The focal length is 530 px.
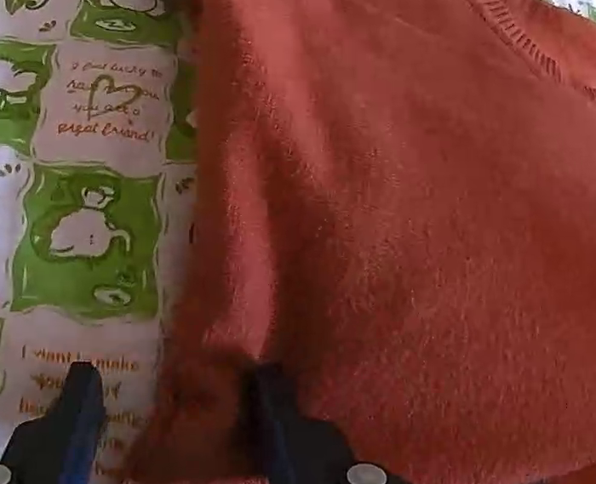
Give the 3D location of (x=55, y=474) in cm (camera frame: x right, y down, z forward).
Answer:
(-3.8, 3.9, 7.4)

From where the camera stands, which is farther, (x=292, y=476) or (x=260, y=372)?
(x=260, y=372)

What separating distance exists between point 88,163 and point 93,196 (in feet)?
0.04

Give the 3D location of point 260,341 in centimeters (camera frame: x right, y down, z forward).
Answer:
(-0.8, 2.2, 11.7)

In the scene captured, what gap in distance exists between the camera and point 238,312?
4.55 inches

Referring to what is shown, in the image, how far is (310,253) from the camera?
127mm

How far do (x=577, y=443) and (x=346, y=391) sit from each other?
74mm

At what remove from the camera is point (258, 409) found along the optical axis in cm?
10.4

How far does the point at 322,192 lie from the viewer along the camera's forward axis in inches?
5.24

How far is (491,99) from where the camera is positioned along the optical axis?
0.627ft

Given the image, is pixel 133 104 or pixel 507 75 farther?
pixel 507 75

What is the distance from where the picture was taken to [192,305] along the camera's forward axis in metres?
0.12

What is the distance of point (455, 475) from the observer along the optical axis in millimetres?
115

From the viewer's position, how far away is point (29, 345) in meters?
0.11

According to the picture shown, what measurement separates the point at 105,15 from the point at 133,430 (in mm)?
137

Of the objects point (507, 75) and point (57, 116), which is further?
point (507, 75)

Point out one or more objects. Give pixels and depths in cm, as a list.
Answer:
- rust-orange knit sweater [441,199]: 14.7 cm

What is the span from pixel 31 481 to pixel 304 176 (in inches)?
3.71
